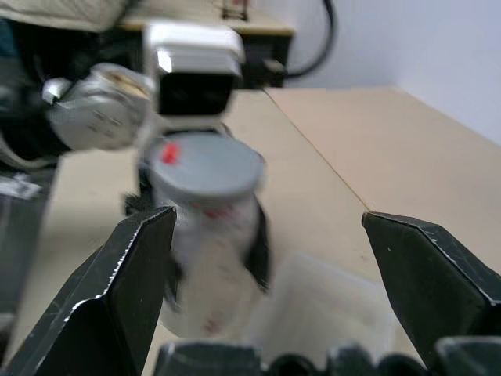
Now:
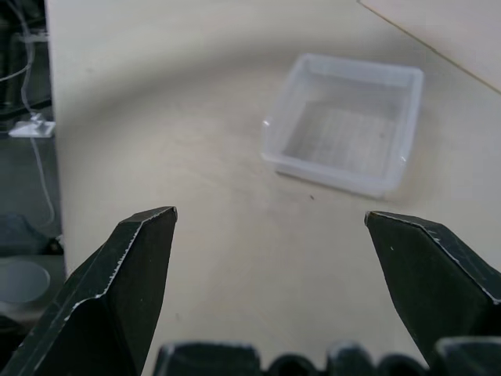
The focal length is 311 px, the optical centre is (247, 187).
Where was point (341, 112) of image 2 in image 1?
[327, 308]
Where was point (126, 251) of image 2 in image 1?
on the gripper
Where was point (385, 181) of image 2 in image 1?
out of view
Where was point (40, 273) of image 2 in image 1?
out of view
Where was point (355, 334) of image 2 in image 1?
out of view
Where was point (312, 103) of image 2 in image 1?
[301, 290]
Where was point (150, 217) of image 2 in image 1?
on the gripper
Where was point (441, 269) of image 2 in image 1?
on the gripper
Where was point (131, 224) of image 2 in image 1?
on the gripper
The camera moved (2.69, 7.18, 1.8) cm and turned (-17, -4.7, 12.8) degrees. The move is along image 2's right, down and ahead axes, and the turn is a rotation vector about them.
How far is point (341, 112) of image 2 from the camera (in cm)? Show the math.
Same point in image 1: (327, 308)
Lens distortion: small
Without the rotation = (327, 308) rotated by (17, 4.7, -12.8) degrees = (363, 190)
Parallax in y = 190 - 112 = 78 px
Pixels from centre = 190 - 187 = 3 px
Depth = (focal length · move down - pixels from centre · move ahead) / parallax = (311 · 7.18 - 3 · 1.8) / 78 = (2232.98 - 5.4) / 78 = 2227.58 / 78 = 28.6 cm
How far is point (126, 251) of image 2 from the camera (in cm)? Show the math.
Same point in image 1: it moves with the camera, so can't triangulate
Depth ≈ 6.6 cm
